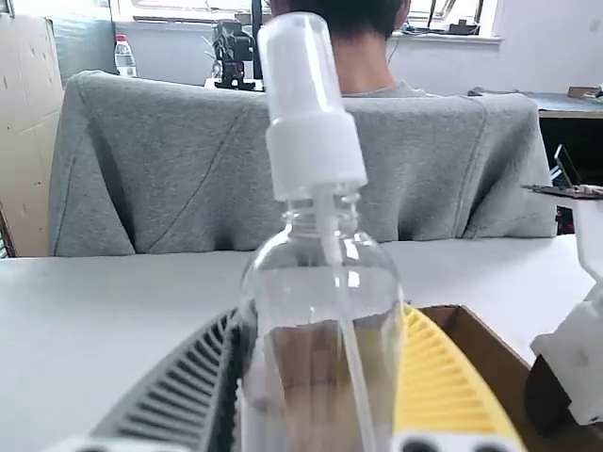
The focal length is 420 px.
From the viewpoint of this photo, pixel (89, 49) is one hundred forty-three centimetres away.
Checking pixel (348, 336) against pixel (526, 85), the farther from the camera turns out to be pixel (526, 85).
Along the camera's viewing axis, pixel (585, 415) is eighteen centimetres out.
In the depth comparison of pixel (518, 26) and pixel (357, 58), the closer one is pixel (357, 58).
The z-distance from the camera to pixel (487, 261) is forty-seven centimetres.
